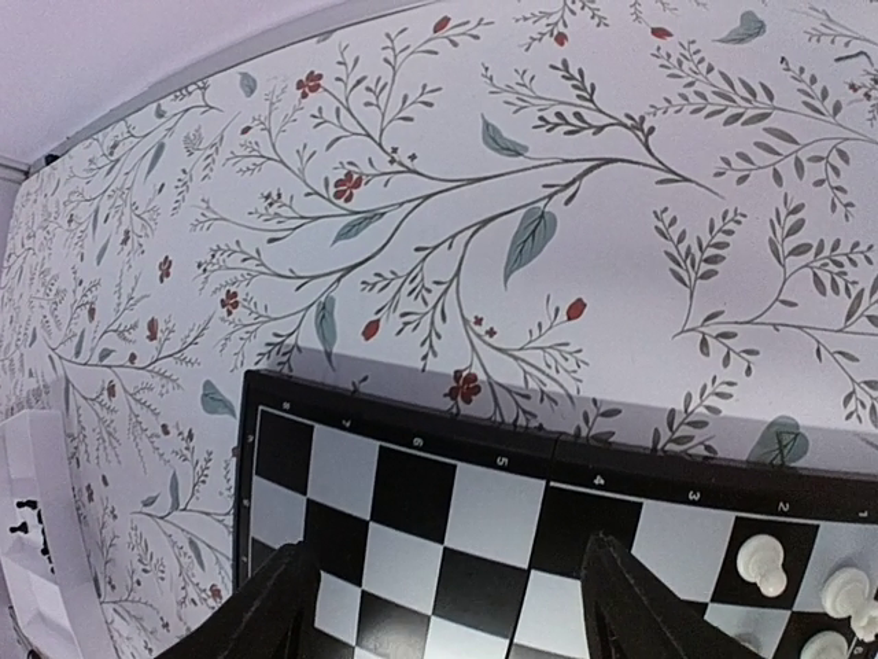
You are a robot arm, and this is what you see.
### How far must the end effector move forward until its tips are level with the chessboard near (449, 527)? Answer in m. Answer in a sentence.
Looking down the gripper's axis, the fingertips are behind the chessboard near (449, 527) by 0.049 meters.

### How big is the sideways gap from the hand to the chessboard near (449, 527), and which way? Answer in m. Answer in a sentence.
Measured left/right from the fingertips, the chessboard near (449, 527) sits 0.002 meters to the right.

